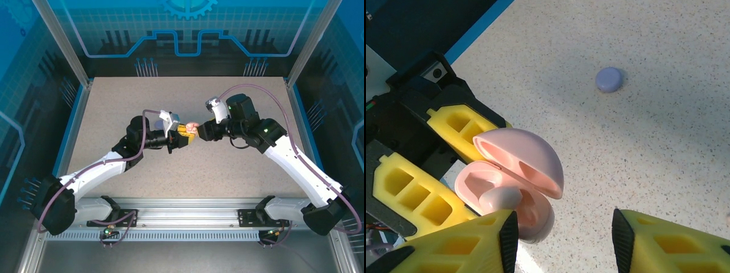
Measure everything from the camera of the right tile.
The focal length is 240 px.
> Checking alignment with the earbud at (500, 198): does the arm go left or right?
Left, judging by the image.
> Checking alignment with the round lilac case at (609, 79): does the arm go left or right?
Right, judging by the image.
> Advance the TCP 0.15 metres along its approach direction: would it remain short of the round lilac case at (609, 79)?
yep
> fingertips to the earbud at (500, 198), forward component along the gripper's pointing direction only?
6 millimetres in the pointing direction.
